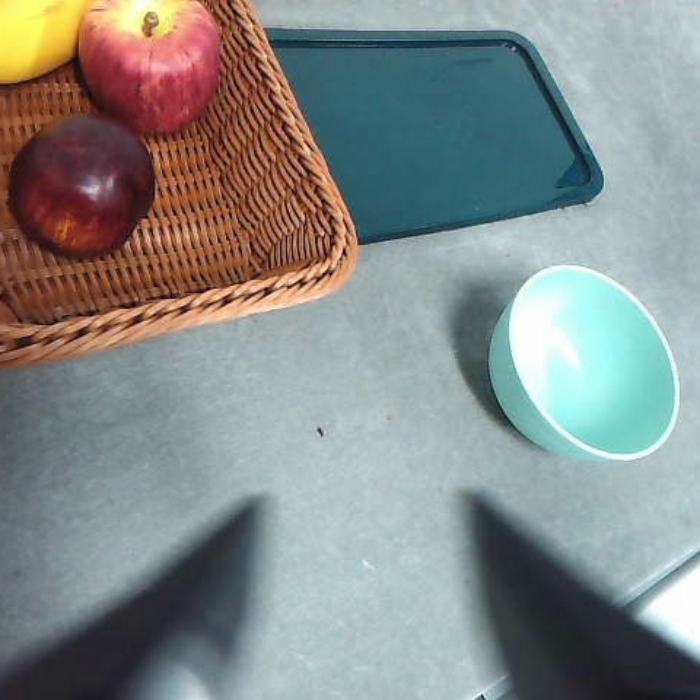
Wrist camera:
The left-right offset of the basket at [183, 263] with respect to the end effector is 100 mm left.
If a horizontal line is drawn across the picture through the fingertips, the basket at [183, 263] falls above it.
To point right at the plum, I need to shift 127 mm left and 37 mm up.
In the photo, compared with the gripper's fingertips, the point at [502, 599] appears lower.
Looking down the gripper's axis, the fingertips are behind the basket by 247 mm.
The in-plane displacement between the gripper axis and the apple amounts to 104 mm left and 89 mm up.
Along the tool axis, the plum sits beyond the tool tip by 194 mm.
